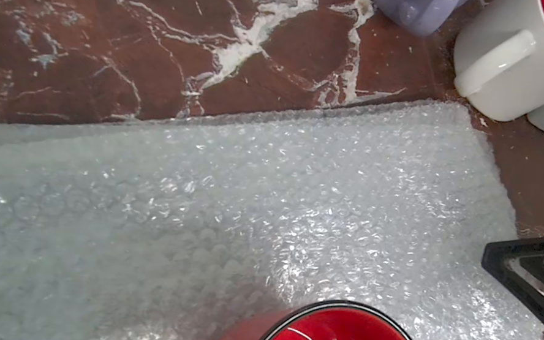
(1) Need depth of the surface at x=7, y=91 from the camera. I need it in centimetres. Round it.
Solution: 23 cm.
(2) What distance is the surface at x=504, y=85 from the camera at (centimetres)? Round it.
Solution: 30 cm.
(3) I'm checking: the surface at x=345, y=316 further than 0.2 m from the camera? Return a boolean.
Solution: False
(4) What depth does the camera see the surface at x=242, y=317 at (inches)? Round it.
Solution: 9 in.
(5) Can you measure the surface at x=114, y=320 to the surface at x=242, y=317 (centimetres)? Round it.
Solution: 6 cm.
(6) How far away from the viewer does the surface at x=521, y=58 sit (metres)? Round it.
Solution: 0.27 m.
